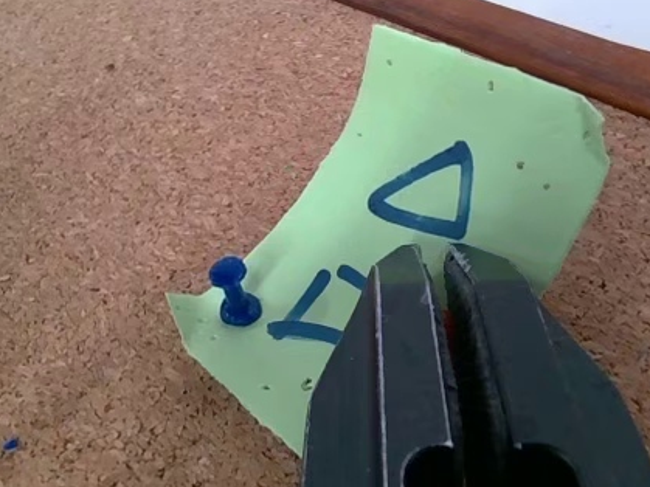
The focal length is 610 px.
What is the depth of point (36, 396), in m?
0.108
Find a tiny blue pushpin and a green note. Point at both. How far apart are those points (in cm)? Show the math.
Tiny blue pushpin: pixel (241, 306), depth: about 10.9 cm
Green note: pixel (458, 148), depth: about 10.9 cm
Offset across the image: about 4.8 cm
Depth offset = 10.9 - 10.9 = 0.0 cm
Straight-line distance = sqrt(offset across the image^2 + depth offset^2) = sqrt(4.8^2 + 0.0^2) = 4.8 cm
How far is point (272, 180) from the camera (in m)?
0.134
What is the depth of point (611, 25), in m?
0.162
